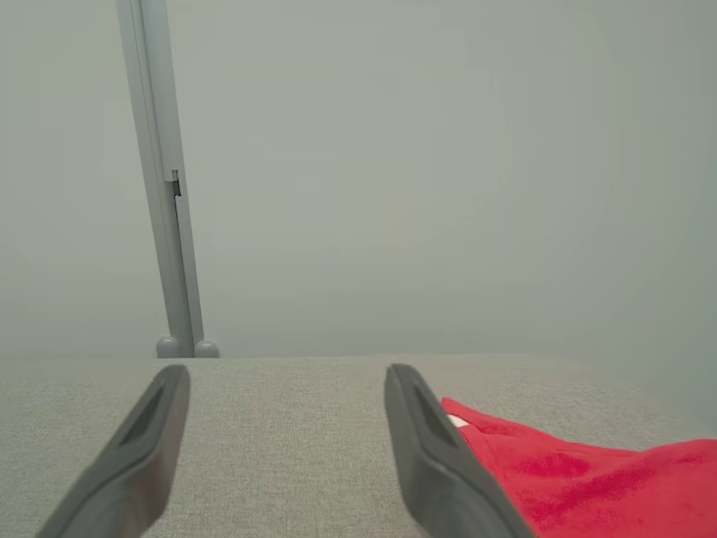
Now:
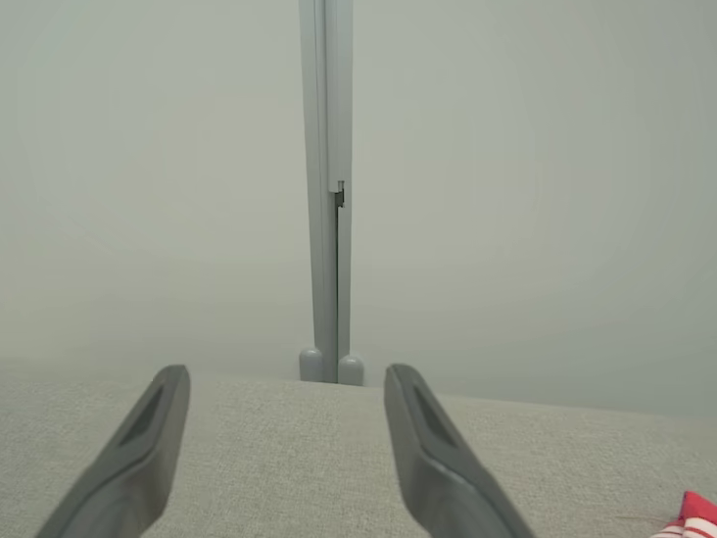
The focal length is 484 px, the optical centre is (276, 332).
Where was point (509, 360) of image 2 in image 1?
[346, 329]
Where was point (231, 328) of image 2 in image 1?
[83, 325]
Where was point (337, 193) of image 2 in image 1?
[173, 182]
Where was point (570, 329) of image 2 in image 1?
[391, 297]
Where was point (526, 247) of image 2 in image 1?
[346, 226]
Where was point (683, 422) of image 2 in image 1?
[462, 355]
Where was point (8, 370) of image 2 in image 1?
out of view
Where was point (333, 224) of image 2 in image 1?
[172, 212]
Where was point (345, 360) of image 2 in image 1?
[200, 345]
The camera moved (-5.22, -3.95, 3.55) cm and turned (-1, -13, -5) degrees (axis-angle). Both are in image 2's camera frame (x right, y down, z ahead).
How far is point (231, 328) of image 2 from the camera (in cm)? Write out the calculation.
Same point in image 1: (83, 325)
Lens distortion: small
Without the rotation = (83, 325) rotated by (1, 13, 5) degrees = (203, 306)
Shift in x = 203 − 231 = -28 px
Pixels from centre = 203 − 276 = -73 px
Depth = (focal length × move right − pixels from centre × move ahead) / shift = (484 × (-5.22) − (-73) × 3.55) / (-28) = (-2526.48 − (-259.15)) / (-28) = -2267.33 / (-28) = 81.0 cm
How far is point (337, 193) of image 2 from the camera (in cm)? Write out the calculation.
Same point in image 1: (173, 182)
Lens distortion: small
Without the rotation = (173, 182) rotated by (1, 13, 5) degrees = (298, 172)
Shift in x = 298 − 337 = -39 px
Pixels from centre = 298 − 276 = 22 px
Depth = (focal length × move right − pixels from centre × move ahead) / shift = (484 × (-5.22) − 22 × 3.55) / (-39) = (-2526.48 − 78.1) / (-39) = -2604.58 / (-39) = 66.8 cm
